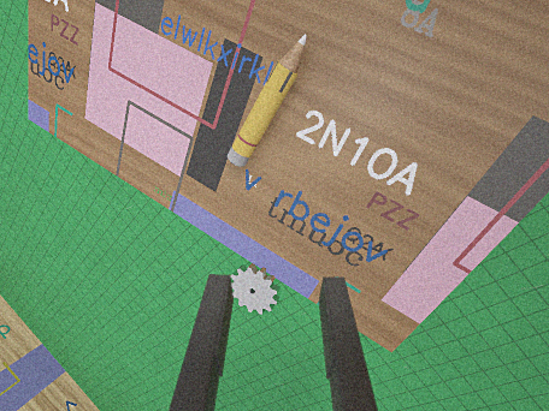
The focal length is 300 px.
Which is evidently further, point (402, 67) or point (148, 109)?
point (148, 109)

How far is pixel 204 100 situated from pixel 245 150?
0.186 ft

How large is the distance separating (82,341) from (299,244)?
39.4 cm

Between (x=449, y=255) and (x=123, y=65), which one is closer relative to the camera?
(x=449, y=255)

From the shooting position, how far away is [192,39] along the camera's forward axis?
0.739ft

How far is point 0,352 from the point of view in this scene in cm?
45.0

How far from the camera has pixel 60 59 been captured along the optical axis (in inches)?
11.02

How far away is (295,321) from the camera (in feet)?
0.896

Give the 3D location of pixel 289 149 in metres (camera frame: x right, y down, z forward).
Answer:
(0.012, -0.042, 0.223)

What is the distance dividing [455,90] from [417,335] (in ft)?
0.588

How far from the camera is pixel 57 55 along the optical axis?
11.03 inches

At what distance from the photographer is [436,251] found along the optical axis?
206 mm

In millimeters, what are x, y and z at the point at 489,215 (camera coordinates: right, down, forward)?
(136, 7, 187)

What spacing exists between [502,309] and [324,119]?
178mm

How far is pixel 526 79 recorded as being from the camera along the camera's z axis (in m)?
0.160

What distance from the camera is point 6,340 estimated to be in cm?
46.2

